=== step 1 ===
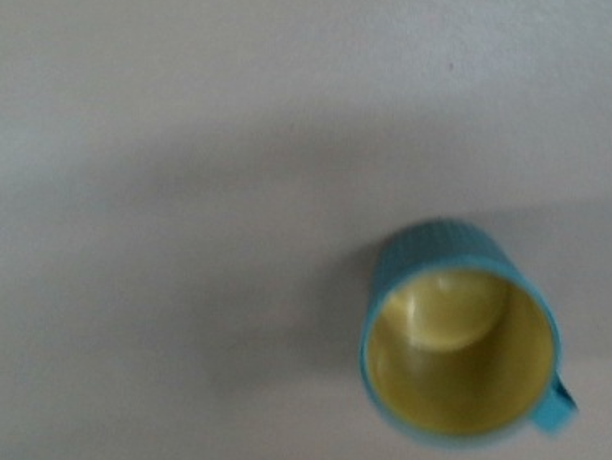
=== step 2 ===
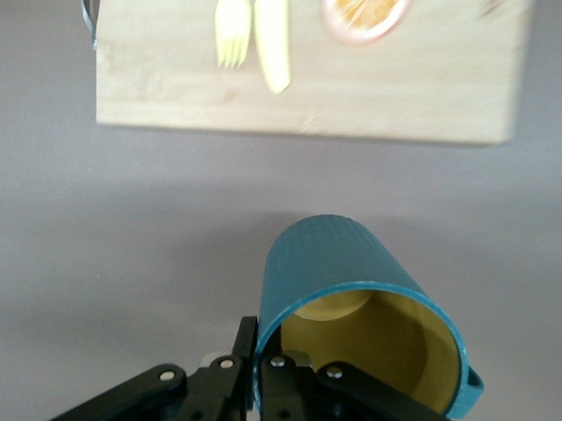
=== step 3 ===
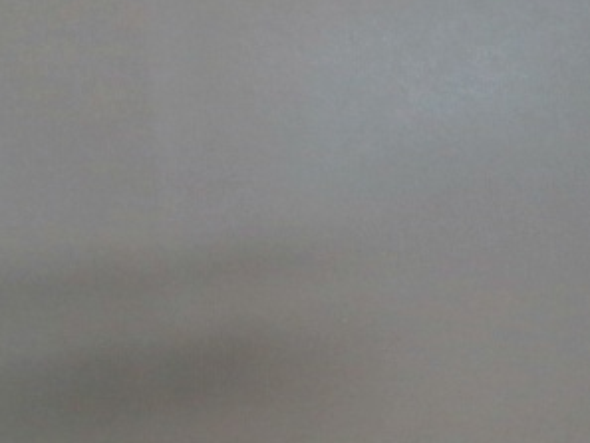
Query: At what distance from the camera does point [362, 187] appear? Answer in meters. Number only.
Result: 0.627
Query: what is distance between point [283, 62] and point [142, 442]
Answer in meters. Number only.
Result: 0.338
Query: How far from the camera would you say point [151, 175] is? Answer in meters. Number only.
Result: 0.633
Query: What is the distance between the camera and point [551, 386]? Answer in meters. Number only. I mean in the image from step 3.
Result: 0.637
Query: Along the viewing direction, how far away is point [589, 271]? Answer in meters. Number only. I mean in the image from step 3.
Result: 0.626
